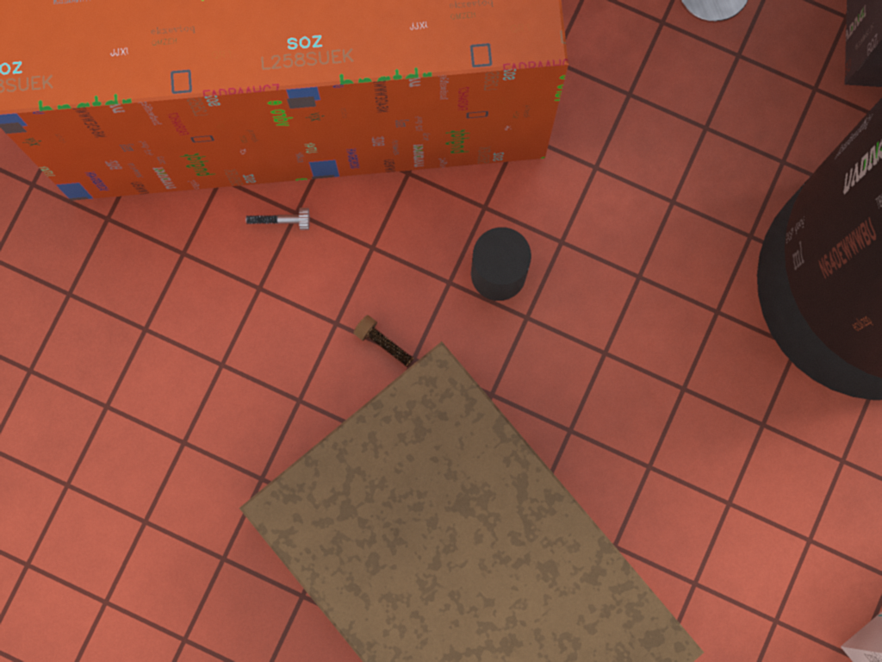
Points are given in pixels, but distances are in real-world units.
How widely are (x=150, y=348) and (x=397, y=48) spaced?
0.455ft

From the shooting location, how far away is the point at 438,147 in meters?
0.47

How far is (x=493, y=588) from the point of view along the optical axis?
43.3 cm

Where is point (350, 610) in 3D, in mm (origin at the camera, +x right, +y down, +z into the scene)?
(-26, 80, 431)

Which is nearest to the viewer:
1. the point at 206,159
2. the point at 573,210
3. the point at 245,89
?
the point at 245,89

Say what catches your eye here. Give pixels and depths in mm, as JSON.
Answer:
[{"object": "bolt", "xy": [282, 219], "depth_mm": 481}]

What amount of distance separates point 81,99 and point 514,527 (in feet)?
0.55

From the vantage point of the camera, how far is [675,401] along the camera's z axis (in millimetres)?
477

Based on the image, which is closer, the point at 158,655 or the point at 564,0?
the point at 158,655

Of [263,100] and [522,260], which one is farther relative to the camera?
[522,260]

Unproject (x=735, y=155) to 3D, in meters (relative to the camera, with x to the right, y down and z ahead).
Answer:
(0.095, -0.057, 0.490)

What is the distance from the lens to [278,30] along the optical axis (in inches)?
15.79

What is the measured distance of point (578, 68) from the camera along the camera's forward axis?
1.624 feet

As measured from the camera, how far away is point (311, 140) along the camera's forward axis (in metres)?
0.45

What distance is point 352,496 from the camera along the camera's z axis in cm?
43.7

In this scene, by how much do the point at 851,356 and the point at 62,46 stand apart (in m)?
0.23

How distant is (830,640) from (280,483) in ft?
0.58

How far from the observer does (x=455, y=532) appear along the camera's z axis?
43.5 cm
